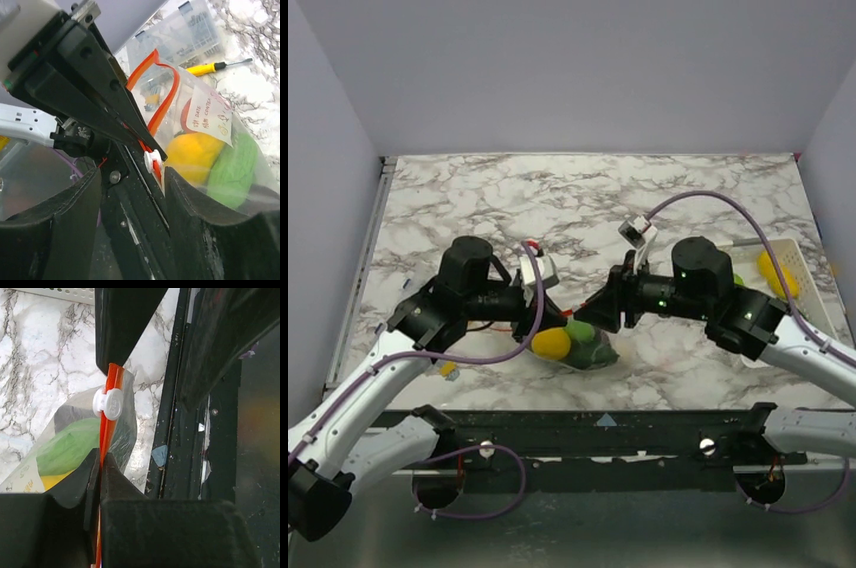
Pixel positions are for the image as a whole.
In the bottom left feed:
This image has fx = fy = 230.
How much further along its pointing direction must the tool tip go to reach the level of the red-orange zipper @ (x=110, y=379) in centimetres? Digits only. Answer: 1.2
